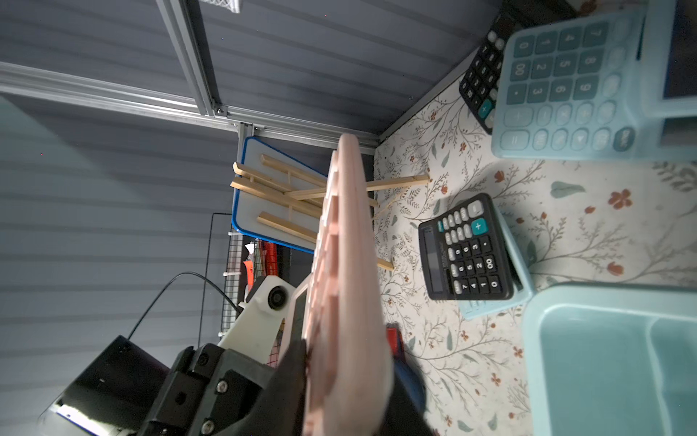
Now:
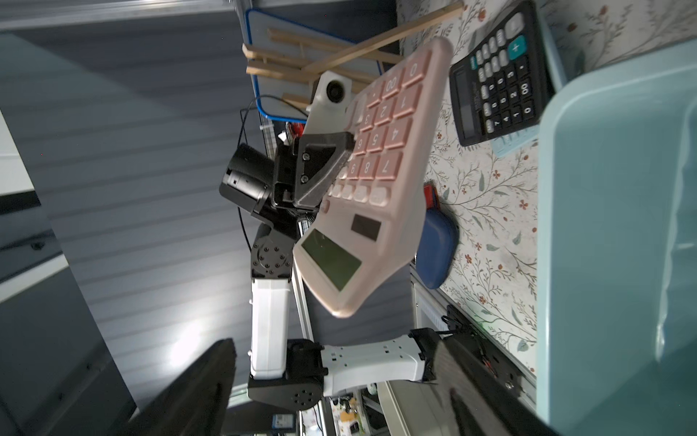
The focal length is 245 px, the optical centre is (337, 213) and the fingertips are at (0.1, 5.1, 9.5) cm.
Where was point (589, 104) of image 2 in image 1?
[571, 314]
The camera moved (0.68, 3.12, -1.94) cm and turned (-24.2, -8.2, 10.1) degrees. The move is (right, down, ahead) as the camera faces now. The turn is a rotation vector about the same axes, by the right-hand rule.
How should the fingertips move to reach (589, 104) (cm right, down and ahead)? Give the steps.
In image 1: (571, 314)
Lens distortion: small, but non-square pixels can throw off triangulation
Estimated depth ≈ 14.6 cm
Right of the camera ≈ 15.1 cm
Down from the camera ≈ -6.1 cm
From the fingertips = (right, down, depth) − fingertips = (15.1, -6.1, 14.6) − (0.1, 5.1, 9.5) = (15.0, -11.2, 5.1) cm
Between the fingers? no
